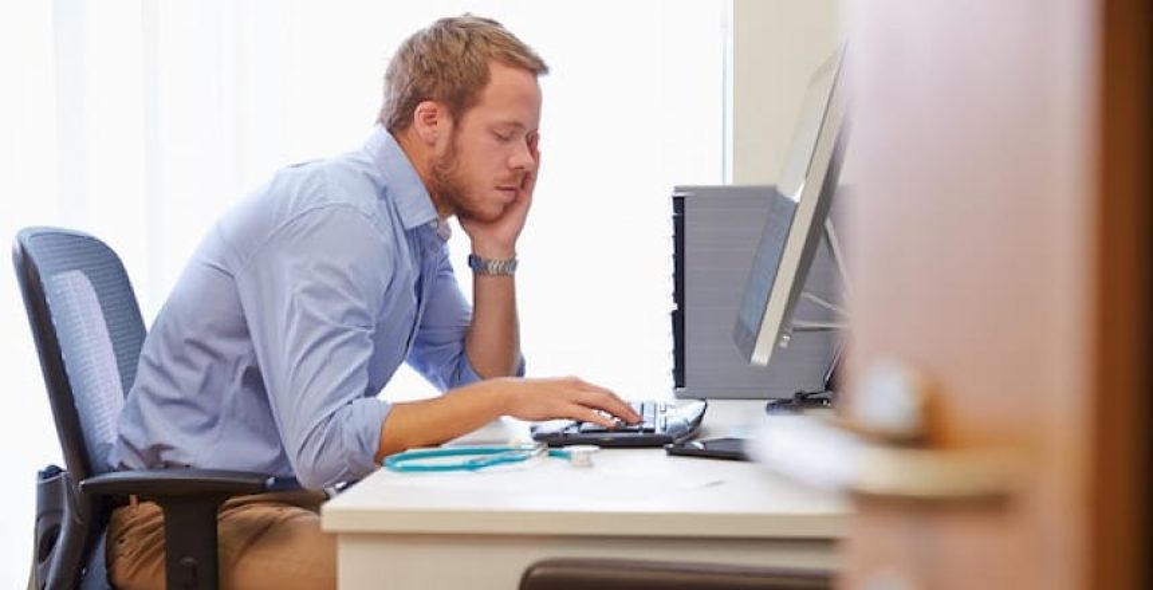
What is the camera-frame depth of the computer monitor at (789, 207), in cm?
321.7
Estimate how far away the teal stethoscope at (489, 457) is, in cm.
316.3
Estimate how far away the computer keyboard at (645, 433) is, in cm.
335.0
